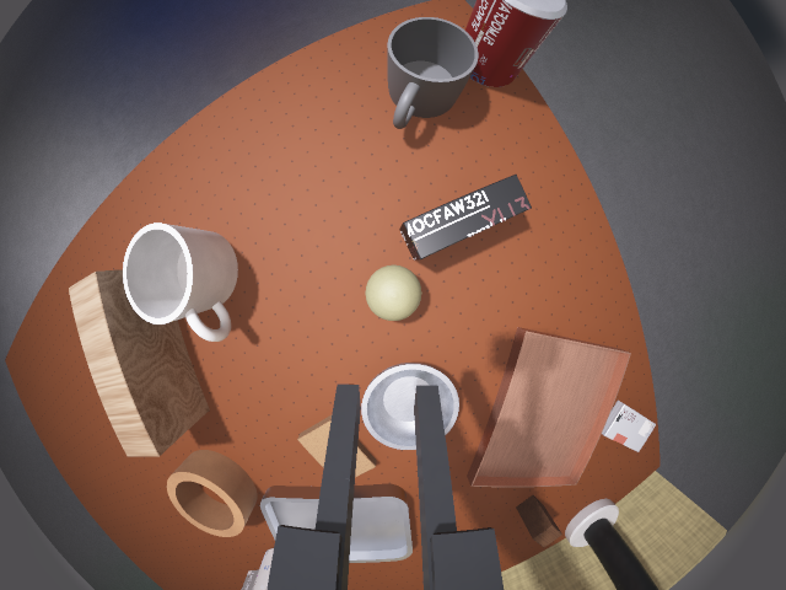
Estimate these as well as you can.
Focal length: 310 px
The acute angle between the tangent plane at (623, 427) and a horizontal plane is 0 degrees.
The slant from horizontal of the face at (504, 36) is 90 degrees.
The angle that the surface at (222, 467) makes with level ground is 90 degrees.
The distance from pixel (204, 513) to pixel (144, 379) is 206 mm.
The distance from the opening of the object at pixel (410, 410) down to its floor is 22 mm.
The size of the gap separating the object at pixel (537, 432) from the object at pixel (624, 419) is 12 mm.
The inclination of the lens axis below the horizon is 84 degrees.
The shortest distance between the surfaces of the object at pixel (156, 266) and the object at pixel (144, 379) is 12 mm.
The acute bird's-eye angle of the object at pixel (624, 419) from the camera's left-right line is 30 degrees.
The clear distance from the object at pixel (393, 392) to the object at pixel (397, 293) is 39 mm.
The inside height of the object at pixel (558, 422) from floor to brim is 18 mm.
